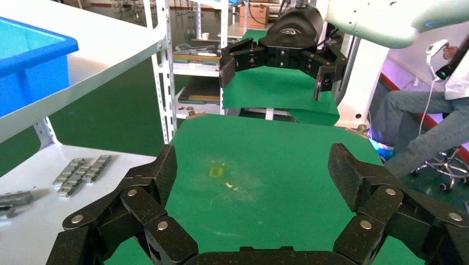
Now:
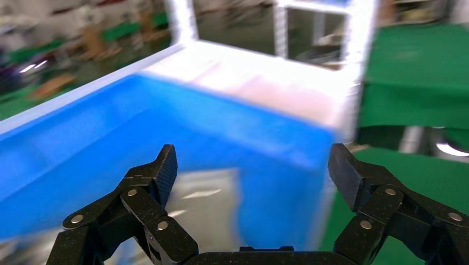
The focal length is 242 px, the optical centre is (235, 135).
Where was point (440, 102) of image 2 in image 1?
[282, 87]
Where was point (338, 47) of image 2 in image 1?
[213, 43]
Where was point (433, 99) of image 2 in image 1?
[277, 84]
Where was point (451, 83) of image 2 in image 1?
[287, 71]
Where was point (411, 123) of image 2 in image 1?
[263, 106]
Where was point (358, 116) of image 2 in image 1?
[223, 100]
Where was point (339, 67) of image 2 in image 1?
[211, 58]
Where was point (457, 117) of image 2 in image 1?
[294, 100]
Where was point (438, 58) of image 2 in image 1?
hidden
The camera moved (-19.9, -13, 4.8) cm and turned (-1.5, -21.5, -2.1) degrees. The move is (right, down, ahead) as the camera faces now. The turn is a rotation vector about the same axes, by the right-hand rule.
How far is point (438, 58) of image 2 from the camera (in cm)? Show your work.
Match in image 1: hidden, so can't triangulate
Depth ~ 128.9 cm
